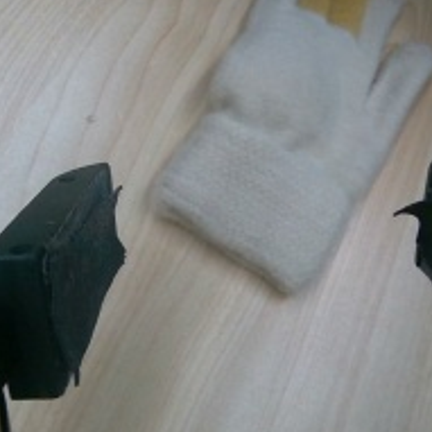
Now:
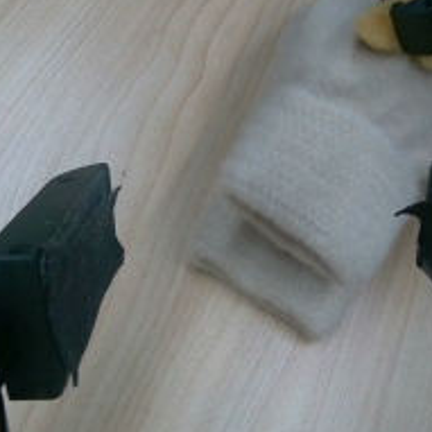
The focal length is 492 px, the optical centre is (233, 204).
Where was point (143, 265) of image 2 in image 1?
hidden
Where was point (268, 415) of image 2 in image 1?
[236, 371]
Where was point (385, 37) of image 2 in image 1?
moved
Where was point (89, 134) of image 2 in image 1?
[53, 78]
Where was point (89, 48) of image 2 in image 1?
out of view
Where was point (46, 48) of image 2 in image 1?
out of view
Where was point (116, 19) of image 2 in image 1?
out of view
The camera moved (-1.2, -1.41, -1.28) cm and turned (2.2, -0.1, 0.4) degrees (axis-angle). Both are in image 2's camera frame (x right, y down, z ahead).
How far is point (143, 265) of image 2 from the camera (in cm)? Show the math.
In image 1: hidden, so can't triangulate
Estimated depth ≈ 21.4 cm
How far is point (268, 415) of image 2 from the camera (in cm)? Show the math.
In image 1: (236, 371)
Lens distortion: small
Corrected for the turn = (236, 371) rotated by (-2.2, 0.1, -0.4) degrees = (238, 392)
Shift in x = 238 − 268 = -30 px
Pixels from centre = 238 − 233 = 5 px
Depth = (focal length × move right − pixels from centre × move ahead) ÷ shift = (492 × (-1.2) − 5 × (-1.28)) ÷ (-30) = (-590.4 − (-6.4)) ÷ (-30) = -584 ÷ (-30) = 19.5 cm
